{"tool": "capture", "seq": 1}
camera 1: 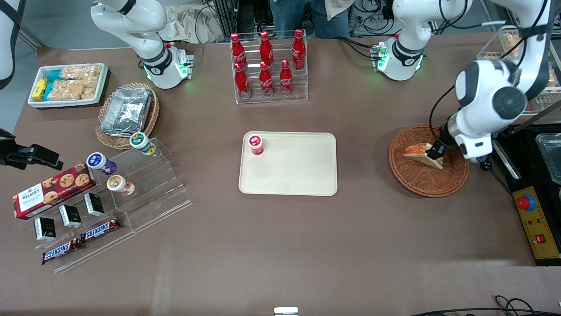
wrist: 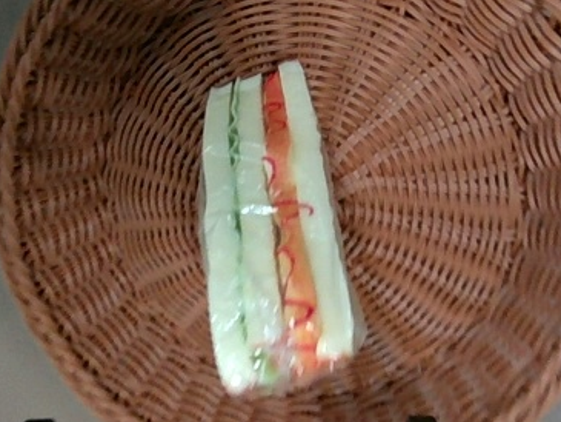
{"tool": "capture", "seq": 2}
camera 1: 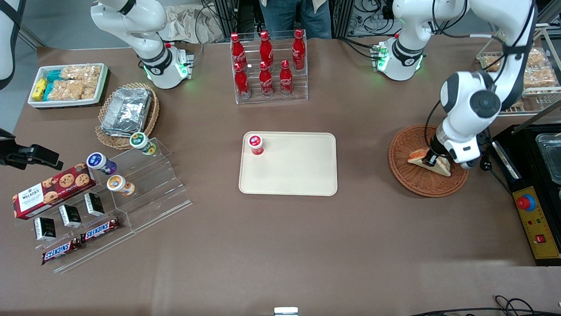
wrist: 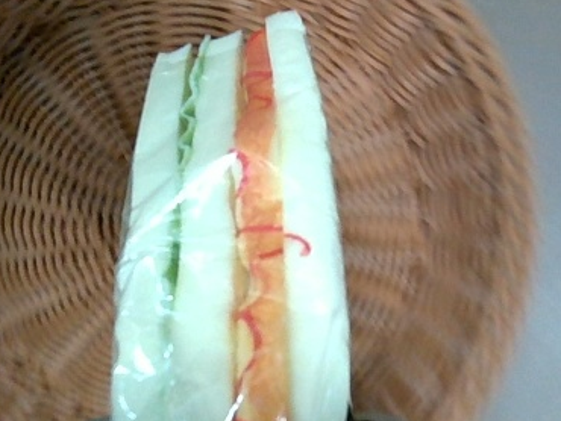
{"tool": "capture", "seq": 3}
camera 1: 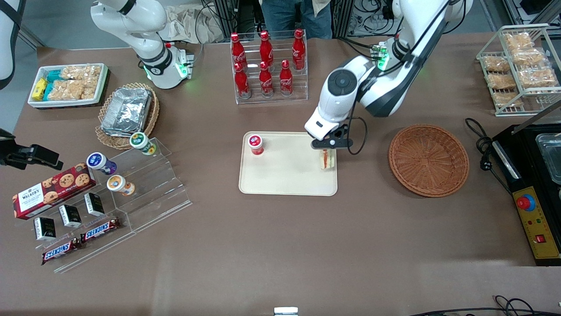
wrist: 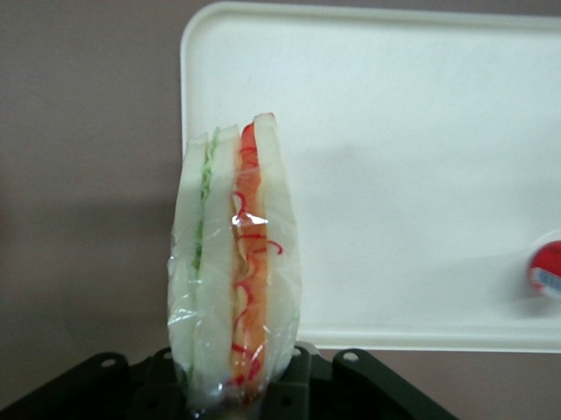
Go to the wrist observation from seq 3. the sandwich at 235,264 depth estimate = 11.4 centimetres.
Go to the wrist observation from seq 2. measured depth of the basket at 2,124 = 27.9 centimetres.
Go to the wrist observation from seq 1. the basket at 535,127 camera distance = 26.6 centimetres.
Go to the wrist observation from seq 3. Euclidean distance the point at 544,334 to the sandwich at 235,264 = 33.2 centimetres.
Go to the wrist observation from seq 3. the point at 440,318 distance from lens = 30.1 centimetres.
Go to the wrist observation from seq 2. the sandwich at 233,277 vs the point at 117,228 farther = The point at 117,228.
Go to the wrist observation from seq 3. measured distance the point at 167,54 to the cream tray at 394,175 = 19.7 centimetres.
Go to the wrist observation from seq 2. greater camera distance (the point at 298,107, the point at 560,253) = The point at 560,253.
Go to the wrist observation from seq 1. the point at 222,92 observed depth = 27.9 centimetres.
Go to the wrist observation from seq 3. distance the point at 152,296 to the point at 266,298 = 21.6 centimetres.
